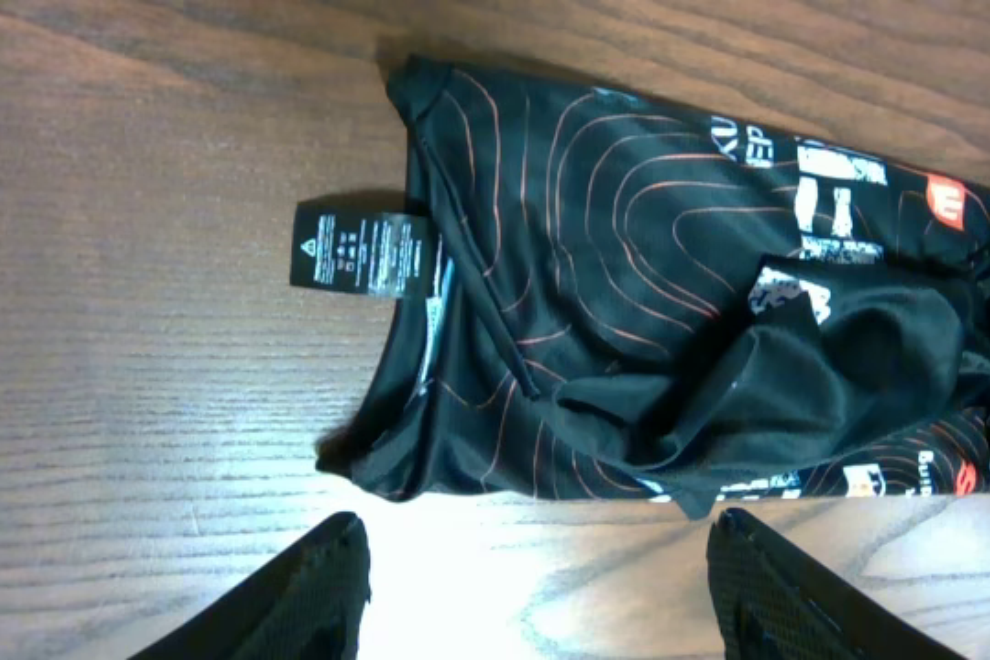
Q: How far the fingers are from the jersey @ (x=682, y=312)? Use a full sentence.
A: The distance separating the jersey @ (x=682, y=312) from the fingertips is 16.9 cm.
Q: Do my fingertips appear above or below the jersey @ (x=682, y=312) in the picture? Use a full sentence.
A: In the picture, the fingertips are below the jersey @ (x=682, y=312).
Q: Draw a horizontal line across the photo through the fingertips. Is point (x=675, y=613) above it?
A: No.
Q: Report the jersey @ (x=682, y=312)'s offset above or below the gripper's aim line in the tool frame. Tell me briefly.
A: Go 3.0 cm down.
